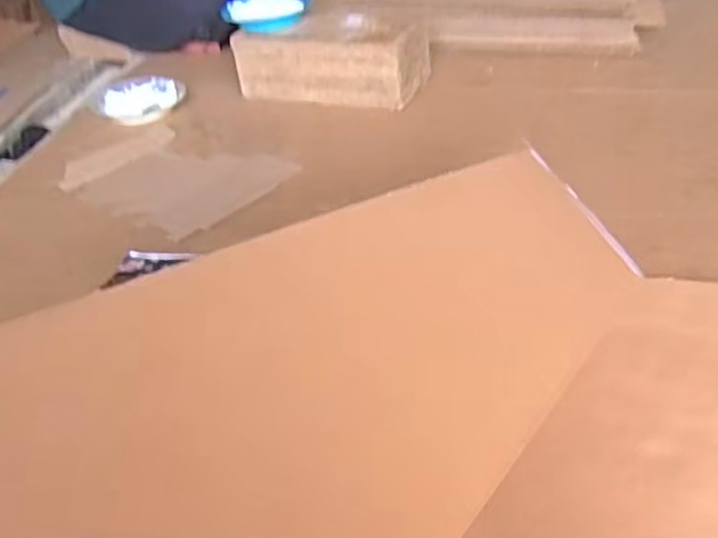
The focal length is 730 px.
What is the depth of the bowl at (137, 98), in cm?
166.0
